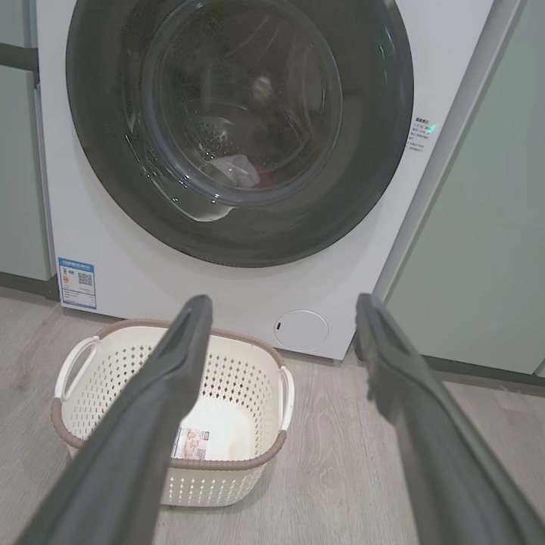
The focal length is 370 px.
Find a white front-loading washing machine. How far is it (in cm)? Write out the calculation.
Position in the image: (244, 114)
Opposite edges: (47, 179), (419, 179)
Span in the image = 419 - 47 = 372 px
True span: about 61.4 cm
Depth = focal length * true span / span in the image = 370 * 61.4 / 372 = 61.1 cm
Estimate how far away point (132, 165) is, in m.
0.58
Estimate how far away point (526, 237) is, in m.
0.66
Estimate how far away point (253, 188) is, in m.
0.64
